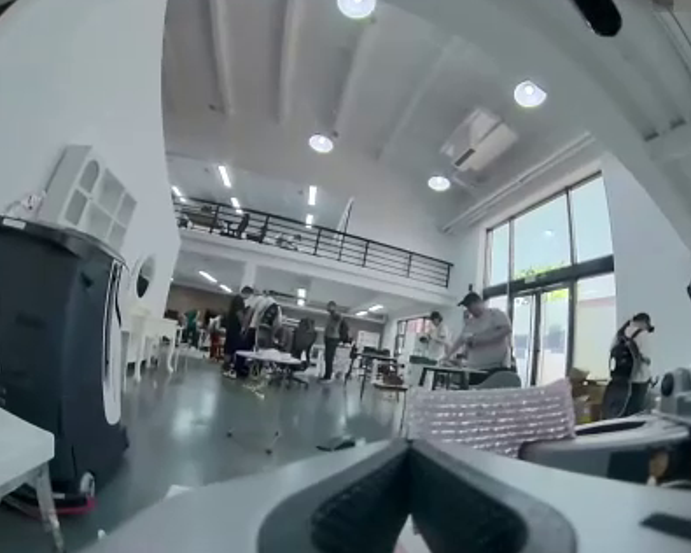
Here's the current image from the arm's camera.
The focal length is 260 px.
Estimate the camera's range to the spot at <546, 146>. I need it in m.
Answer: 3.85
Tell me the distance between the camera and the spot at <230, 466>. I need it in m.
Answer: 1.33
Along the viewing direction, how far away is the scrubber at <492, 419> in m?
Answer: 0.13
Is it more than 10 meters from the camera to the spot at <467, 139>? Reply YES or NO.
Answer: NO
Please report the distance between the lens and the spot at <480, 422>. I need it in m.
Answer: 0.13
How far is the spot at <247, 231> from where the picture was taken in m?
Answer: 6.62
